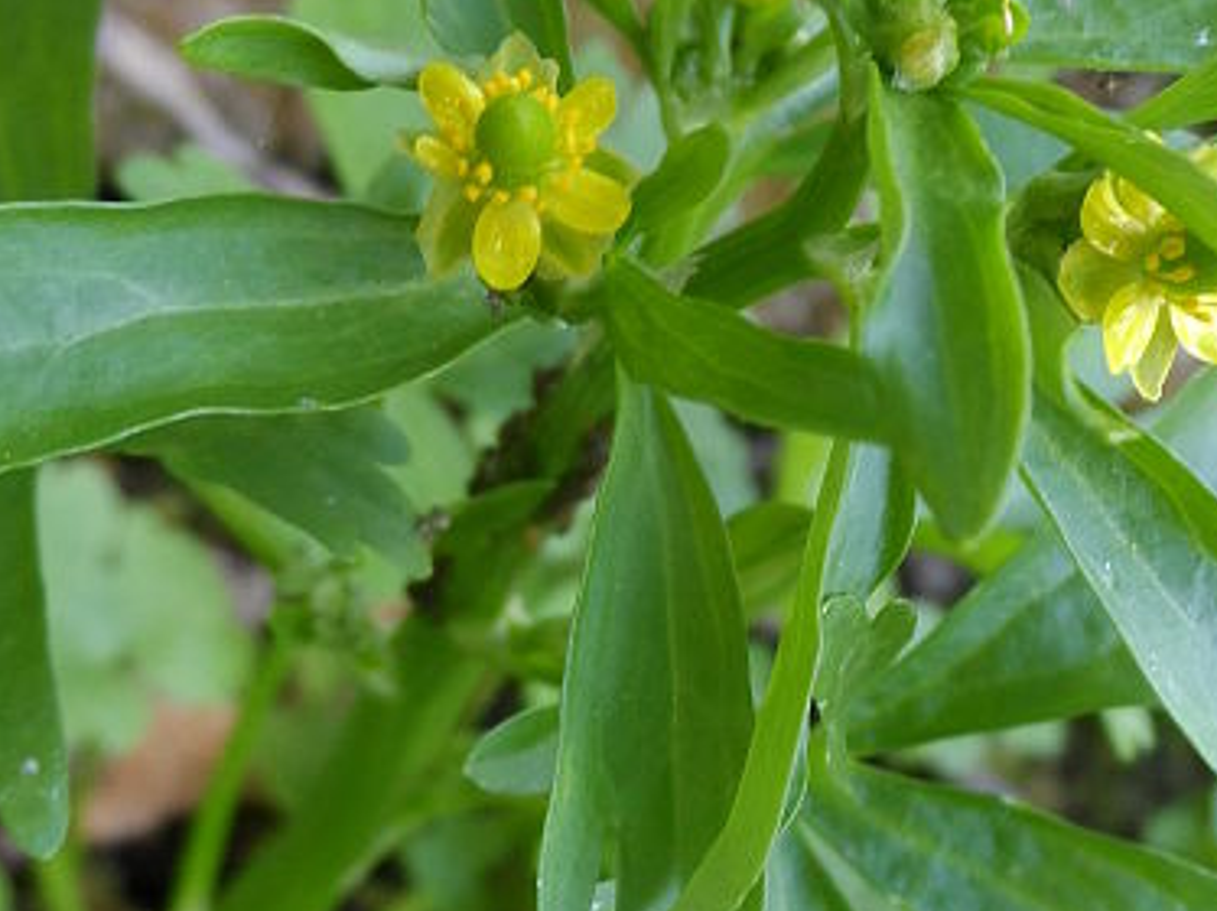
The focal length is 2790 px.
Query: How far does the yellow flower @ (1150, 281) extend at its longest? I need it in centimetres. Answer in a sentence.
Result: The estimate for the length of the yellow flower @ (1150, 281) is 1.1 centimetres.
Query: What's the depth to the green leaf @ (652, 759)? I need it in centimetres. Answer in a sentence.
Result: The green leaf @ (652, 759) lies at roughly 14.7 centimetres from the camera.
